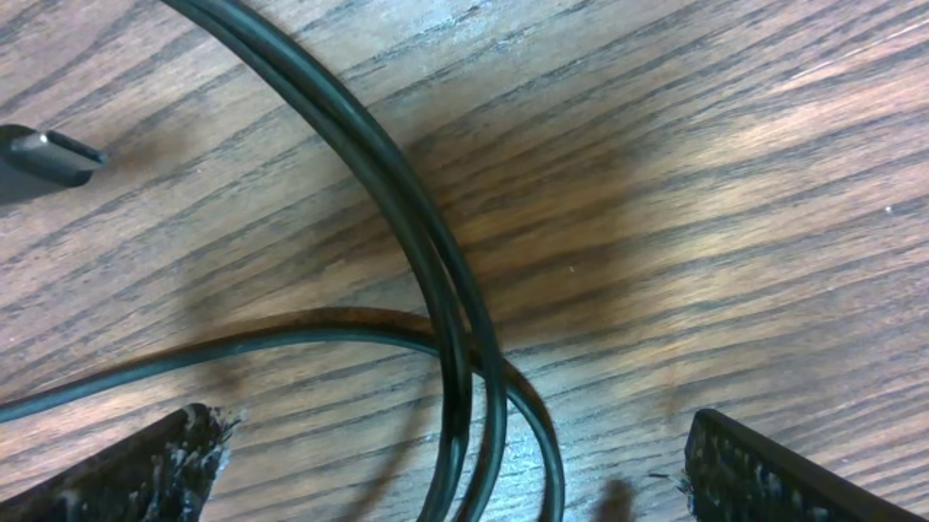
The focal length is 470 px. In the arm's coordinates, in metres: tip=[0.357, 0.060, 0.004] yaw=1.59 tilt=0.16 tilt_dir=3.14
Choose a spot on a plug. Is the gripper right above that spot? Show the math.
Plug: pixel (50, 164)
Where the gripper would land: (459, 405)
Error right in the picture ≈ -0.070 m
Error up in the picture ≈ 0.053 m
Picture right, in the arm's axes = (cos(yaw), sin(yaw)) = (cos(1.59), sin(1.59)) = (-0.019, 1.000)
Picture up, in the arm's axes = (-sin(yaw), cos(yaw)) = (-1.000, -0.019)
Move = error right × picture right + error up × picture up = -0.070 × (-0.019, 1.000) + 0.053 × (-1.000, -0.019) = (-0.052, -0.071) m
Target = tip + move = (0.357, 0.060) + (-0.052, -0.071) = (0.305, -0.011) m
Length of the move = √((-0.052)² + (-0.071)²) = 0.088 m
Lined up (within 0.02 m)? 0.088 ≥ 0.02, so no
